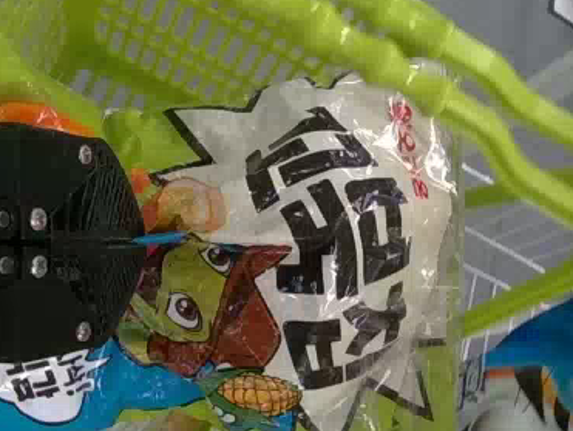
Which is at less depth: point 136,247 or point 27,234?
Closer: point 27,234
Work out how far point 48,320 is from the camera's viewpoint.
It's about 5.5 in away.
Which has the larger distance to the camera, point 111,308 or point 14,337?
Looks like point 111,308.
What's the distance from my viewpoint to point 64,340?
Roughly 5.7 in.
